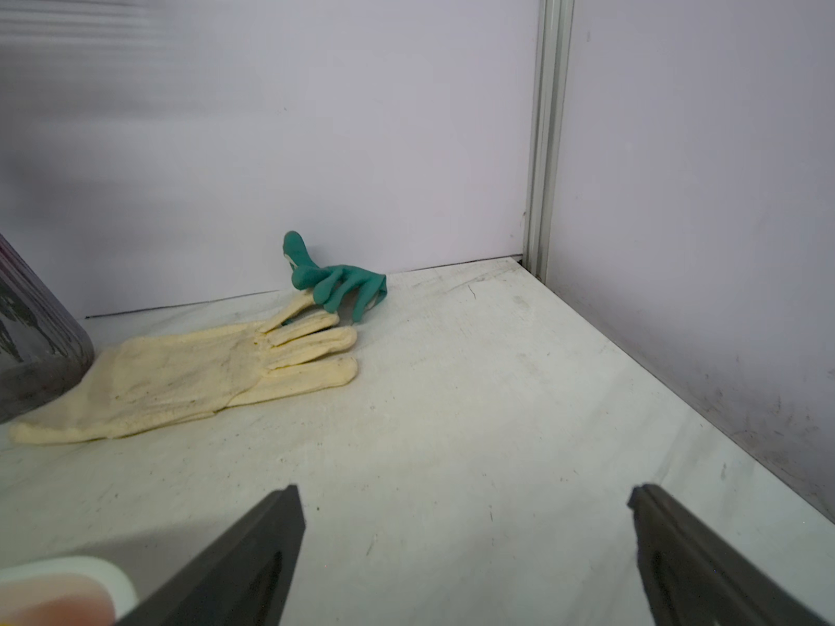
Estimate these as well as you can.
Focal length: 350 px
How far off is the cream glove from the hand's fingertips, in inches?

14.0 inches

